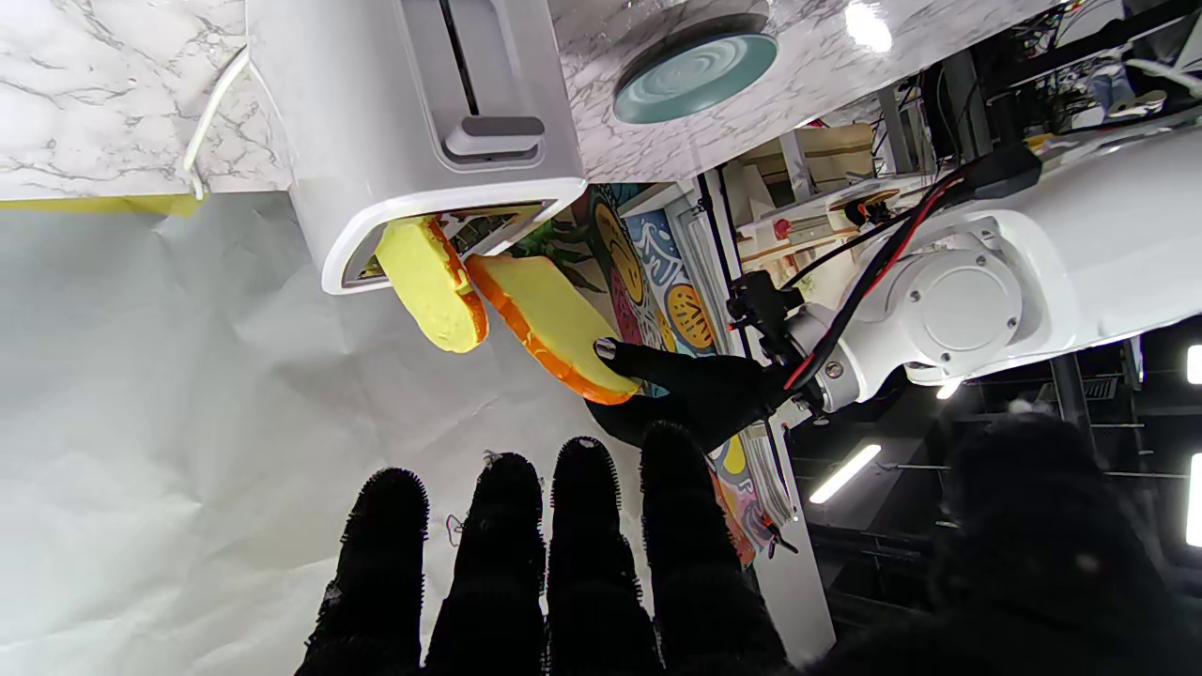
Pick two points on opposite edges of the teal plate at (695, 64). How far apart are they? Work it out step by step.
Physical span ~ 17.8 cm
Edges: (615, 110), (776, 46)
Span in pixels = sqrt((776 - 615)**2 + (110 - 46)**2) = 173 px
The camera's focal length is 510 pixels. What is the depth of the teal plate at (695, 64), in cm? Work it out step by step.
Depth = focal length * physical span / span in pixels = 510 * 17.8 / 173 = 52.5 cm
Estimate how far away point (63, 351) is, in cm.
62.8
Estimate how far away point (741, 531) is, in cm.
131.9
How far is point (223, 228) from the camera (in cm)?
82.8
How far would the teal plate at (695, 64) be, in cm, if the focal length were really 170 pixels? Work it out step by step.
Depth = focal length * physical span / span in pixels = 170 * 17.8 / 173 = 17.5 cm
